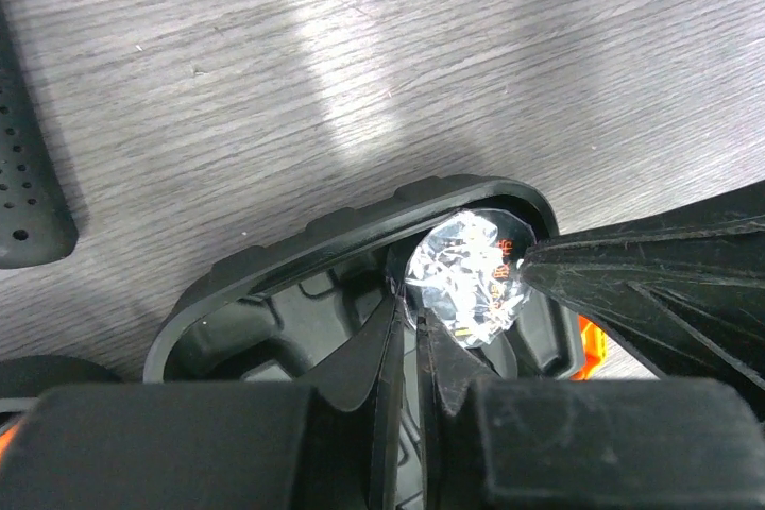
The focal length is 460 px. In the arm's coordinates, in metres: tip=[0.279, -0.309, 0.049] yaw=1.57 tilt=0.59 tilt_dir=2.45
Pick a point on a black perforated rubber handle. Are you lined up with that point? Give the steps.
Black perforated rubber handle: pixel (21, 228)
Going straight down, the gripper lands at: (384, 283)
Error right in the image ~ -0.098 m
Error up in the image ~ 0.036 m
Image right, in the arm's axes = (cos(yaw), sin(yaw)) = (cos(1.57), sin(1.57)) = (0.001, 1.000)
Image up, in the arm's axes = (-sin(yaw), cos(yaw)) = (-1.000, 0.001)
Move = error right * image right + error up * image up = -0.098 * (0.001, 1.000) + 0.036 * (-1.000, 0.001) = (-0.036, -0.098) m
New position = tip + move = (0.279, -0.309) + (-0.036, -0.098) = (0.243, -0.407) m
Distance to move = sqrt((-0.036)**2 + (-0.098)**2) = 0.104 m
Lined up (within 0.02 m)? 0.104 >= 0.02, so no
